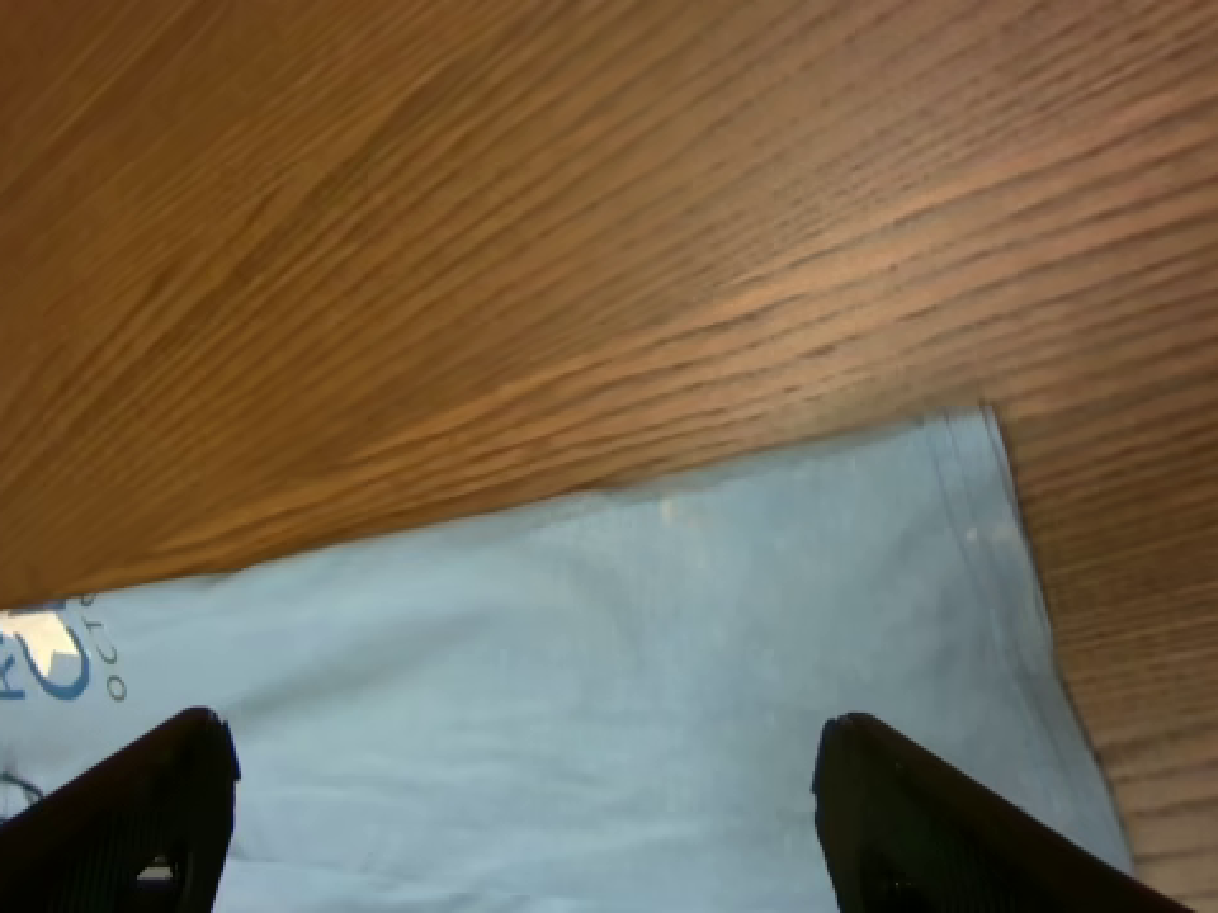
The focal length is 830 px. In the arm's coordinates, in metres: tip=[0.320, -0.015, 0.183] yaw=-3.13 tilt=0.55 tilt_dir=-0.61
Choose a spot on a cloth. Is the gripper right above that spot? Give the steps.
Cloth: pixel (526, 688)
Where the gripper would land: (788, 501)
Error right in the picture ≈ -0.093 m
Error up in the picture ≈ -0.081 m
Picture right, in the arm's axes = (cos(yaw), sin(yaw)) = (cos(-3.13), sin(-3.13)) = (-1.000, -0.012)
Picture up, in the arm's axes = (-sin(yaw), cos(yaw)) = (0.012, -1.000)
Move = error right × picture right + error up × picture up = -0.093 × (-1.000, -0.012) + (-0.081) × (0.012, -1.000) = (0.092, 0.082) m
Goal = tip + move = (0.320, -0.015) + (0.092, 0.082) = (0.412, 0.067) m
Distance to move = √(0.092² + 0.082²) = 0.123 m
Lined up (within 0.02 m)? 0.123 ≥ 0.02, so no
